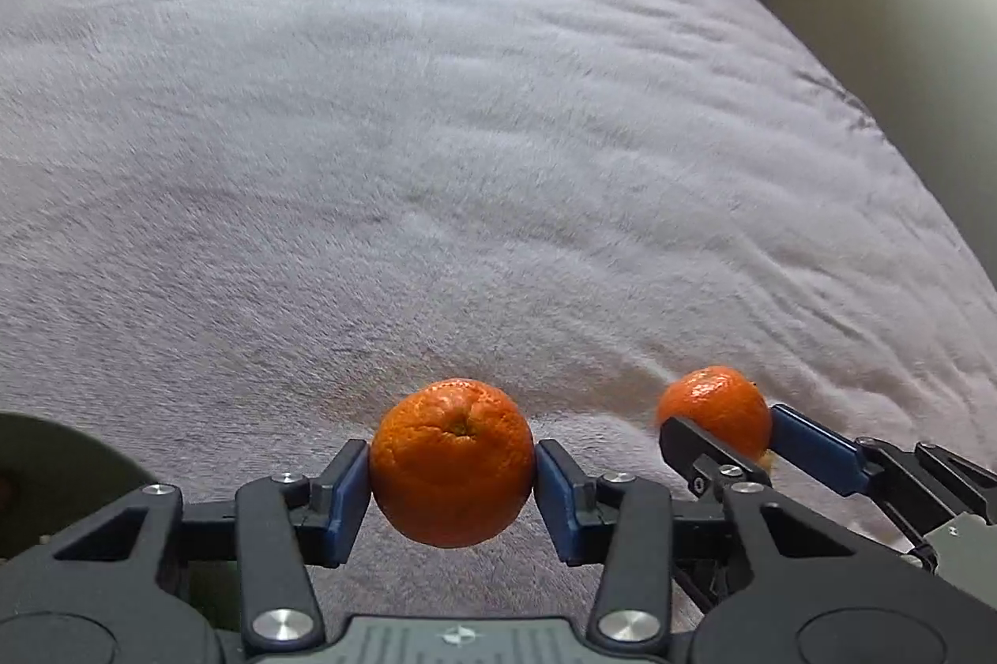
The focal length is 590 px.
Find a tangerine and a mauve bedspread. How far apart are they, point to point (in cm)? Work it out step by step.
Tangerine: pixel (453, 455), depth ≈ 13.3 cm
Mauve bedspread: pixel (202, 151), depth ≈ 34.2 cm
Gap across the image ≈ 21.1 cm
Depth gap = 34.2 - 13.3 = 20.9 cm
Straight-line distance = √(gap across the image² + depth gap²) = √(21.1² + 20.9²) = 29.7 cm
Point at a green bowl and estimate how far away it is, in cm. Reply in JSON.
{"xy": [62, 472], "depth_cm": 16.3}
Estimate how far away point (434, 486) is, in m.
0.132
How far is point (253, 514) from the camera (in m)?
0.090
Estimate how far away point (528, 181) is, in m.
0.391
